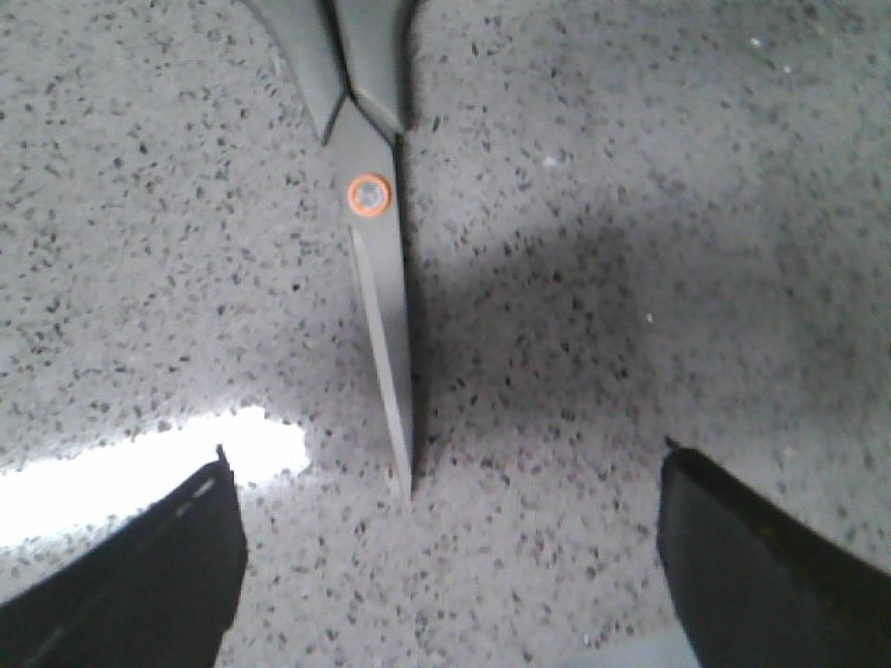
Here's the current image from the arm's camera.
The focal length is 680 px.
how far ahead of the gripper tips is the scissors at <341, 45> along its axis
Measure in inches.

3.6 in from the fingertips.

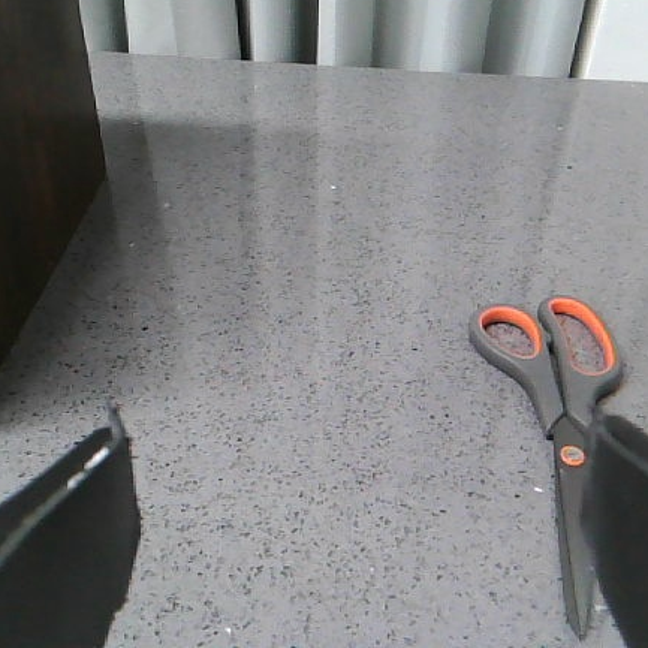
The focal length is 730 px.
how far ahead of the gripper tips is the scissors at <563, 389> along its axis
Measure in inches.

8.7 in from the fingertips.

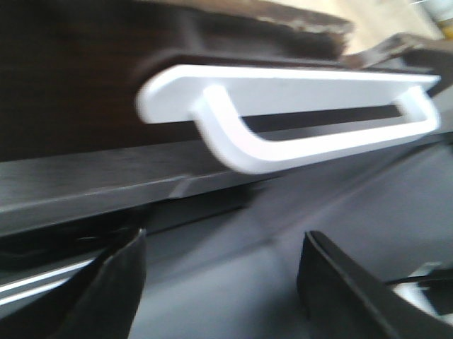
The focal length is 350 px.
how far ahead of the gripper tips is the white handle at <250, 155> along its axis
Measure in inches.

0.4 in from the fingertips.

